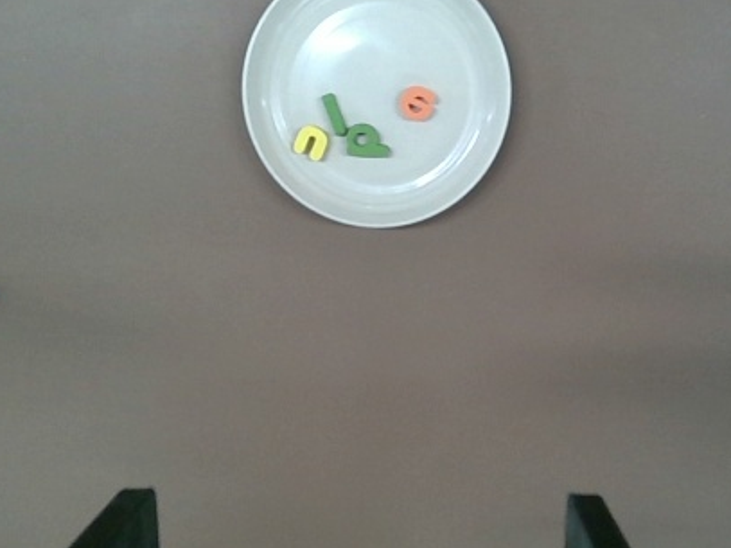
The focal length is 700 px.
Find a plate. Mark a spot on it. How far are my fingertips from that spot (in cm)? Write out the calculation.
Where the fingertips would meet: pixel (368, 509), depth ≈ 16.4 cm
Plate: pixel (379, 33), depth ≈ 52.1 cm
Ahead = object depth − fingertip depth = 52.1 − 16.4 = 35.7 cm
Right of the fingertips ≈ -1.5 cm
Down from the fingertips ≈ -22.7 cm
Straight-line distance = √(ahead² + right² + down²) = √(35.7² + (-1.5)² + (-22.7)²) = 42.3 cm
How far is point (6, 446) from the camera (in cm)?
62.8
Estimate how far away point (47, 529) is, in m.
0.645
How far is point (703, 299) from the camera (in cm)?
55.9
